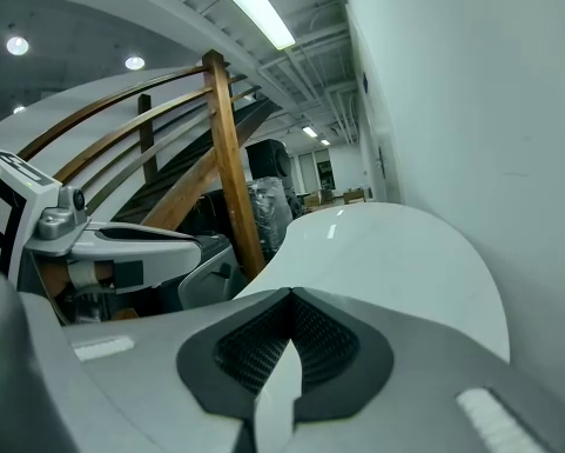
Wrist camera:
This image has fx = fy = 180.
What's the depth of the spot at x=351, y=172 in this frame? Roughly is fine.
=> 145 inches
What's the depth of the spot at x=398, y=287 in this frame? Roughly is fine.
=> 11 inches
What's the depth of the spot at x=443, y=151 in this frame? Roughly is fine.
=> 14 inches
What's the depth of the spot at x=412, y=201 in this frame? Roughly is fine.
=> 29 inches
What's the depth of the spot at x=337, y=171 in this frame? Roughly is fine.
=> 148 inches
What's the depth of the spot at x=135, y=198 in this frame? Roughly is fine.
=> 62 inches
